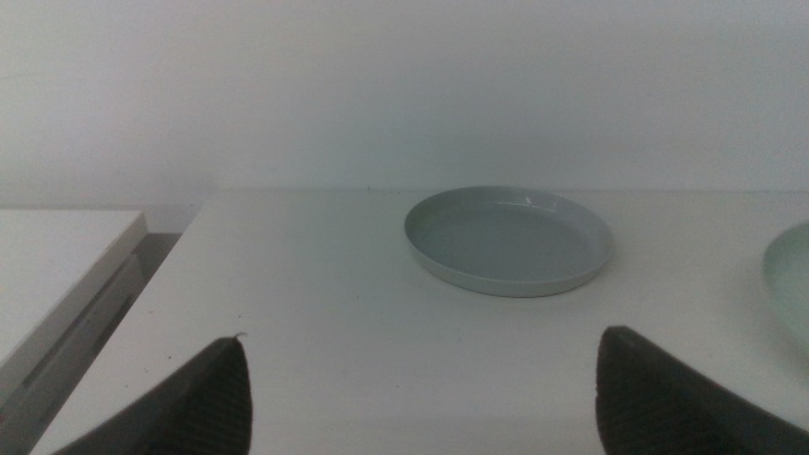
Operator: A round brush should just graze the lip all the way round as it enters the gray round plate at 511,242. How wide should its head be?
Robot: 18cm.
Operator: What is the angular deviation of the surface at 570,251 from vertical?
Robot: 89 deg.
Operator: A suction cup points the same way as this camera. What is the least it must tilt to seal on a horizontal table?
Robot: 63 deg.
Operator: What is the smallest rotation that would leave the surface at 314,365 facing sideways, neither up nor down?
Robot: 90 deg.
